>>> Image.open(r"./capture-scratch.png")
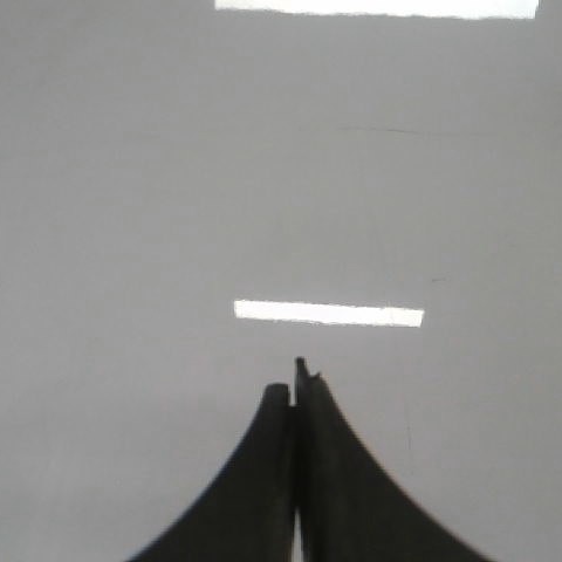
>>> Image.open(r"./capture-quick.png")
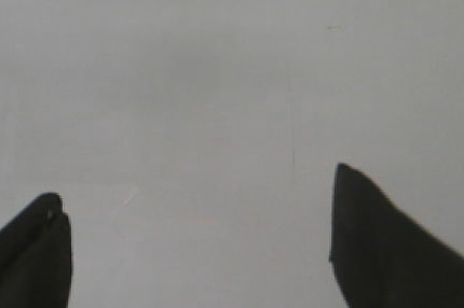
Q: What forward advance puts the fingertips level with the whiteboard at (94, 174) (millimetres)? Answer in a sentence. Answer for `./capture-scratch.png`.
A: The remaining forward travel before the fingers are even with the whiteboard at (94, 174) is 270 mm.
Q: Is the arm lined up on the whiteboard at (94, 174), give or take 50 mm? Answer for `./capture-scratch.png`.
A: No.
